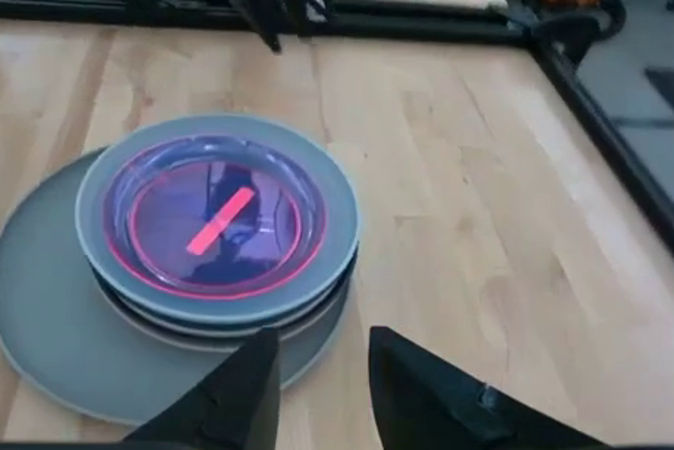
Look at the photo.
Which side of centre, left or right, is the only one the part of the largest grey plate at 40,327 is absent from? Answer in JSON. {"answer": "right"}
To find the translucent red plate at 216,217 in a copy of this photo rotated 180 degrees, should you look on the left or right? Answer in JSON. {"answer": "right"}
